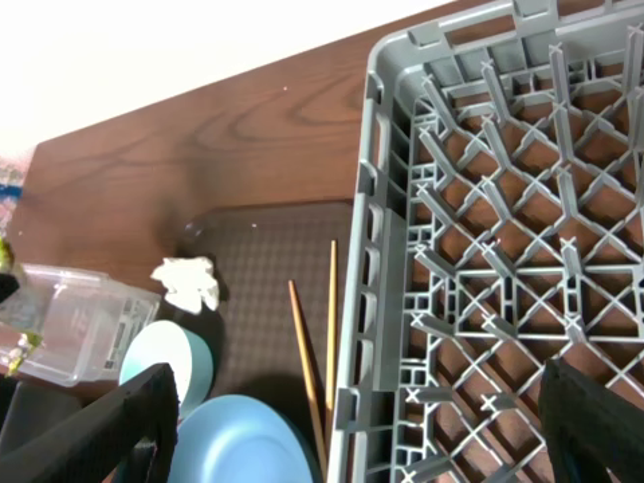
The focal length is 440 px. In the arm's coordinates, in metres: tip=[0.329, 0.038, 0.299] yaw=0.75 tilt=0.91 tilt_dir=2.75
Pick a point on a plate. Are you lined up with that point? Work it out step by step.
Plate: pixel (239, 444)
Going straight down, the gripper lands at: (542, 405)
Error right in the image ≈ -0.304 m
Error up in the image ≈ -0.039 m
Image right, in the arm's axes = (cos(yaw), sin(yaw)) = (cos(0.75), sin(0.75)) = (0.732, 0.682)
Image up, in the arm's axes = (-sin(yaw), cos(yaw)) = (-0.682, 0.732)
Move = error right × image right + error up × image up = -0.304 × (0.732, 0.682) + (-0.039) × (-0.682, 0.732) = (-0.196, -0.236) m
Target = tip + move = (0.329, 0.038) + (-0.196, -0.236) = (0.133, -0.198) m
Length of the move = √((-0.196)² + (-0.236)²) = 0.307 m
Lined up (within 0.02 m)? 0.307 ≥ 0.02, so no
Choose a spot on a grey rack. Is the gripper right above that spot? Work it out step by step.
Grey rack: pixel (564, 133)
Going straight down, the gripper lands at: (542, 405)
Error right in the image ≈ 0.050 m
Error up in the image ≈ 0.203 m
Image right, in the arm's axes = (cos(yaw), sin(yaw)) = (cos(0.75), sin(0.75)) = (0.732, 0.682)
Image up, in the arm's axes = (-sin(yaw), cos(yaw)) = (-0.682, 0.732)
Move = error right × image right + error up × image up = 0.050 × (0.732, 0.682) + 0.203 × (-0.682, 0.732) = (-0.102, 0.183) m
Target = tip + move = (0.329, 0.038) + (-0.102, 0.183) = (0.227, 0.221) m
Length of the move = √((-0.102)² + 0.183²) = 0.210 m
Lined up (within 0.02 m)? 0.210 ≥ 0.02, so no
